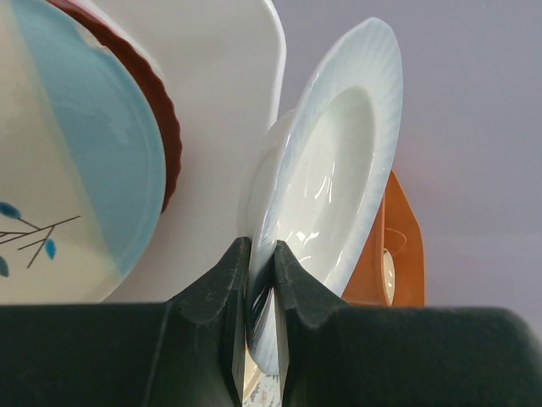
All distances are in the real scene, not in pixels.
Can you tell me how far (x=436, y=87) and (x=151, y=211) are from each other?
0.434 meters

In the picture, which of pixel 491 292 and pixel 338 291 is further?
pixel 491 292

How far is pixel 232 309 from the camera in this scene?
0.078 metres

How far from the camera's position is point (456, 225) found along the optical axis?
35.73 inches

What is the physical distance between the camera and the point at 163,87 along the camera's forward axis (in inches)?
10.66

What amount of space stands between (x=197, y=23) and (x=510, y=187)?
702 mm

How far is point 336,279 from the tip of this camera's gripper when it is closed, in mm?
101

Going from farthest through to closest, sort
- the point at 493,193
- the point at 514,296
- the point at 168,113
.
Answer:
the point at 514,296, the point at 493,193, the point at 168,113

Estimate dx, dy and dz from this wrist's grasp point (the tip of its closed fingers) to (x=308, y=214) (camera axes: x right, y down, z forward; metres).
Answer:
(0.029, -0.013, 0.057)

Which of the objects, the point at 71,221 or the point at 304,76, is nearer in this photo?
the point at 71,221

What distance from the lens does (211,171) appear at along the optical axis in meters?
0.291

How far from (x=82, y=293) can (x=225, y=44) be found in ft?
0.840

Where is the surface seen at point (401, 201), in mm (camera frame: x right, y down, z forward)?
(310, -12, 747)

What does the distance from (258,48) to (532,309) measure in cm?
92.7

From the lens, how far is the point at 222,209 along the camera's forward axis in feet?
0.880

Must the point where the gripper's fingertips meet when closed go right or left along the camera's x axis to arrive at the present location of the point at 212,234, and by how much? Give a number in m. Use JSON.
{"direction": "left", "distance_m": 0.040}

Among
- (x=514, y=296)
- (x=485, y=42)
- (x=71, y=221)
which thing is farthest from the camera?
(x=514, y=296)

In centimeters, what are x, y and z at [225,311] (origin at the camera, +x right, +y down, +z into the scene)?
(-0.8, 2.3, 7.2)

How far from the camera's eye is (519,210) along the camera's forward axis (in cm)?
77.5

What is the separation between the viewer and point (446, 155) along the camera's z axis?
0.617m

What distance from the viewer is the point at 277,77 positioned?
0.300 metres

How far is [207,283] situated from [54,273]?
0.159m

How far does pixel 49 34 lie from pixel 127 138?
7.6 centimetres

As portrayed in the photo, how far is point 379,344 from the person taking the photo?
3.1 cm

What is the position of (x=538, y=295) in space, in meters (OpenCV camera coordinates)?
(0.682, 0.221, 0.818)

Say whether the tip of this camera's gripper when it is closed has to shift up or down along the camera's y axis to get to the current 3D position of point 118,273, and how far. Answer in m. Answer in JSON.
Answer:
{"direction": "down", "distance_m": 0.028}
